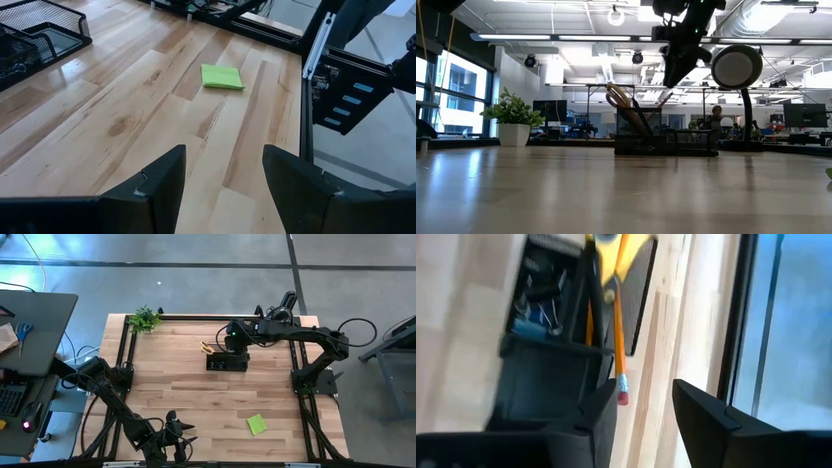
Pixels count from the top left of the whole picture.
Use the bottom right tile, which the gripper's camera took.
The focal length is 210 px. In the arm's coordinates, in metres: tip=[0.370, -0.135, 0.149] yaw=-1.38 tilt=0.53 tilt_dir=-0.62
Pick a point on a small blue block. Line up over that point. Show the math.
Small blue block: pixel (530, 328)
Spot straight below the gripper: (587, 365)
Gap right in the picture ≈ -0.061 m
Gap up in the picture ≈ 0.040 m
Picture right, in the arm's axes = (cos(yaw), sin(yaw)) = (cos(-1.38), sin(-1.38)) = (0.190, -0.982)
Picture up, in the arm's axes = (-sin(yaw), cos(yaw)) = (0.982, 0.190)
Move = gap right × picture right + gap up × picture up = -0.061 × (0.190, -0.982) + 0.040 × (0.982, 0.190) = (0.028, 0.068) m
Target = tip + move = (0.370, -0.135) + (0.028, 0.068) = (0.398, -0.067) m
Length of the move = √(0.028² + 0.068²) = 0.074 m
Lined up before the move (within 0.02 m)? 0.074 ≥ 0.02, so no
